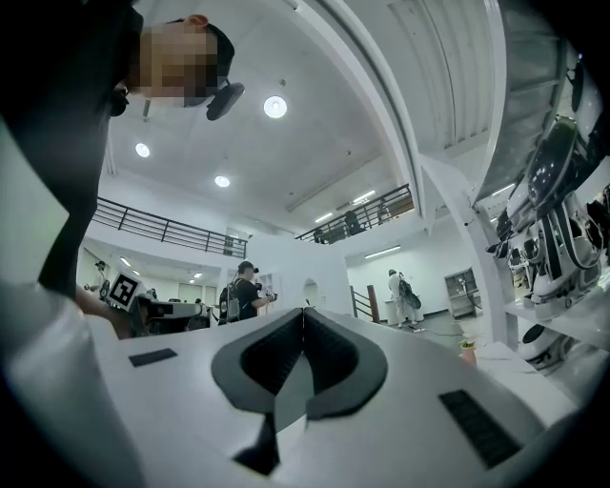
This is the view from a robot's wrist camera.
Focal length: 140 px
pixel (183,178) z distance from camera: 4.54 m
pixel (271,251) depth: 4.28 m
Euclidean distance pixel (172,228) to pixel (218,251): 1.83 m
